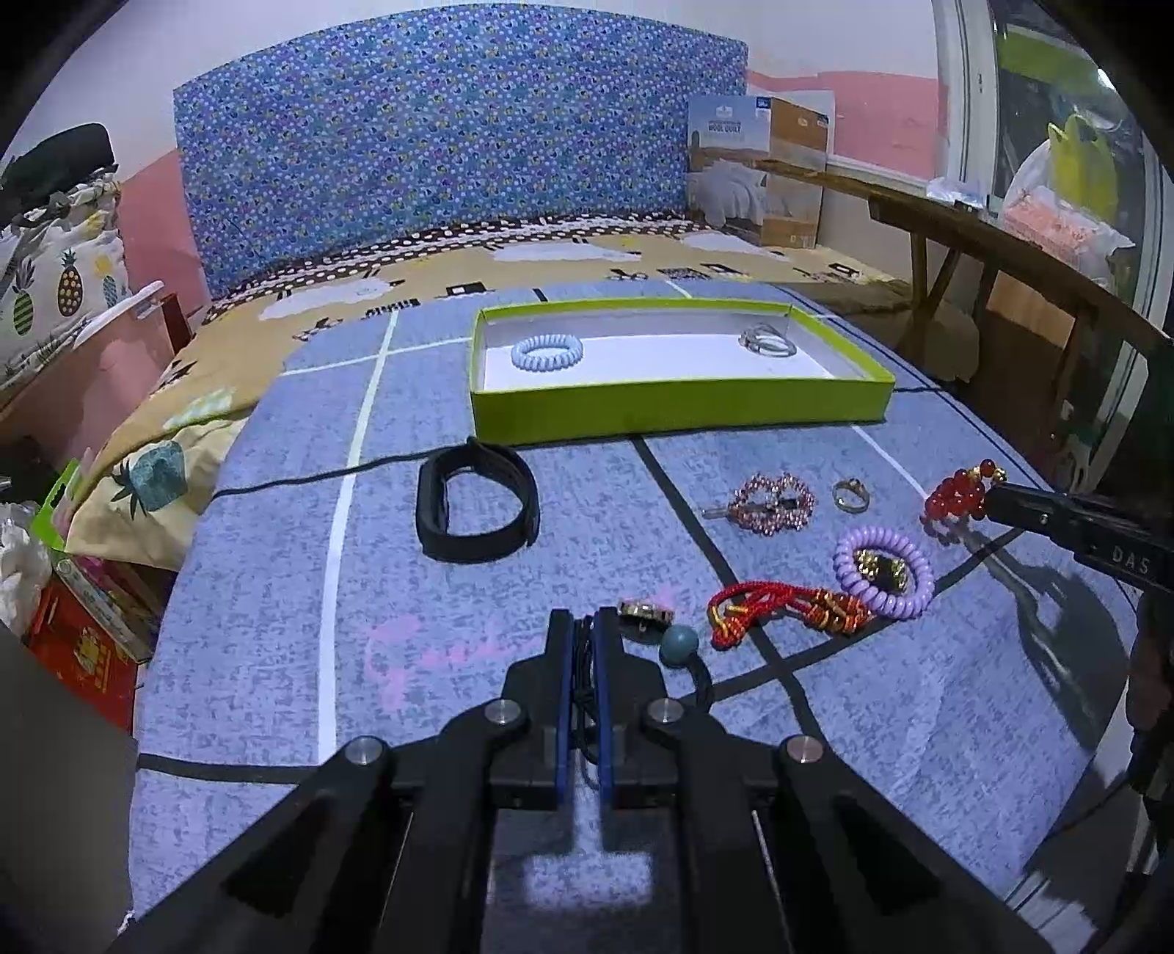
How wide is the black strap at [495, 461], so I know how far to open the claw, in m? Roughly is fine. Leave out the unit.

0.05

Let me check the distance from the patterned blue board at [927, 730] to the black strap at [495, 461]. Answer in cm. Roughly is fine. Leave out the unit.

22

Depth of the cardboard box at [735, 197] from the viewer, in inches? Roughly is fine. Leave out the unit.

44

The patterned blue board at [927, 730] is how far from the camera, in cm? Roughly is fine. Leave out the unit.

11

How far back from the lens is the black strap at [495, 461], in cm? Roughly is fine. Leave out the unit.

21

